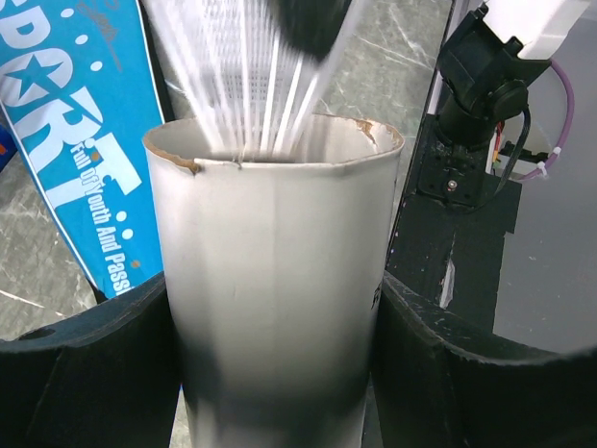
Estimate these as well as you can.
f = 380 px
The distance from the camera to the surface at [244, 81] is 9.5 cm.
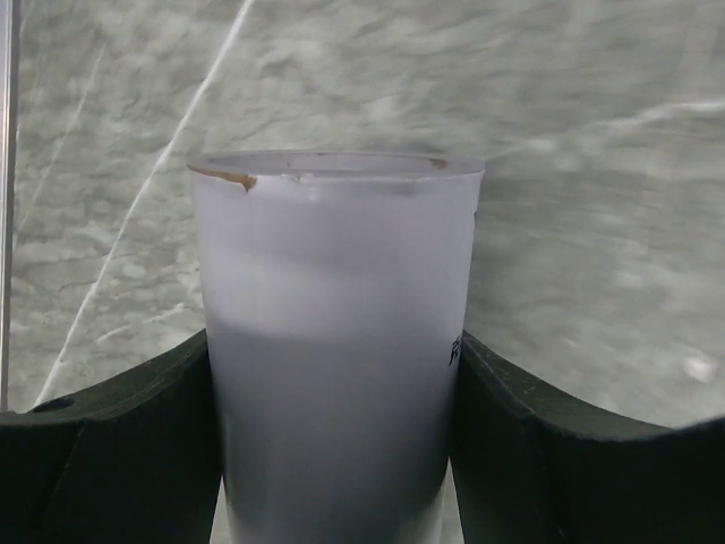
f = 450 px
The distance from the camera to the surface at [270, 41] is 18.2 cm.
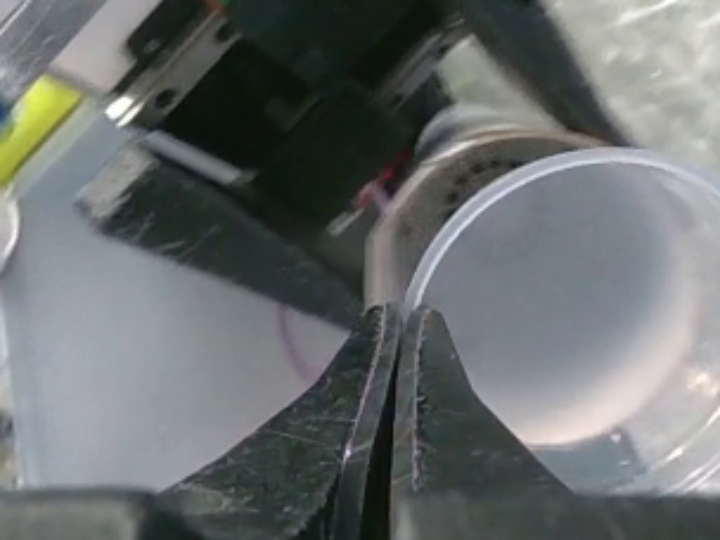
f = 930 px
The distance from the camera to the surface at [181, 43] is 20.9 cm.
